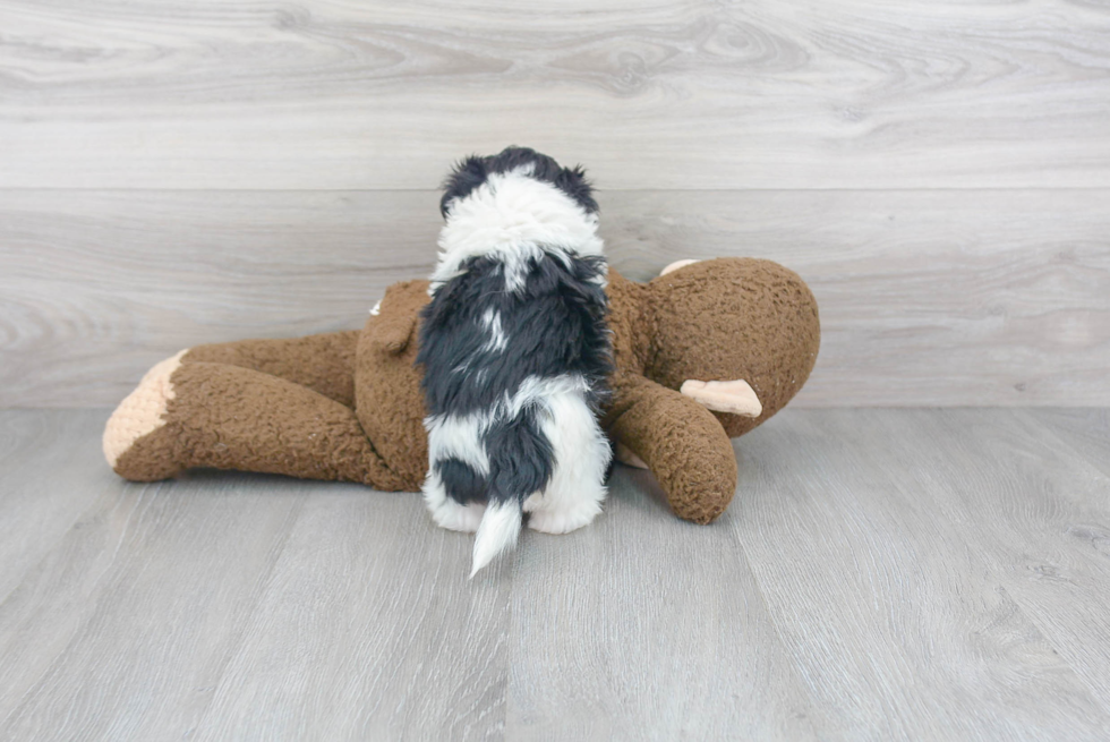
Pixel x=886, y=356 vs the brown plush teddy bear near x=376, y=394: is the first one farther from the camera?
Yes.
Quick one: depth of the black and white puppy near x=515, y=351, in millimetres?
695 millimetres.
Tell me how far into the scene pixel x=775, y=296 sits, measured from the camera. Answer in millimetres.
776 millimetres.
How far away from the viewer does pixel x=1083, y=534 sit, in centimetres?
72.2 centimetres.
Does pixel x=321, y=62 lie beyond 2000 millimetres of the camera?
No.
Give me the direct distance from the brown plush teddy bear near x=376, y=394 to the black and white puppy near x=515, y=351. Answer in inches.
4.9 inches.
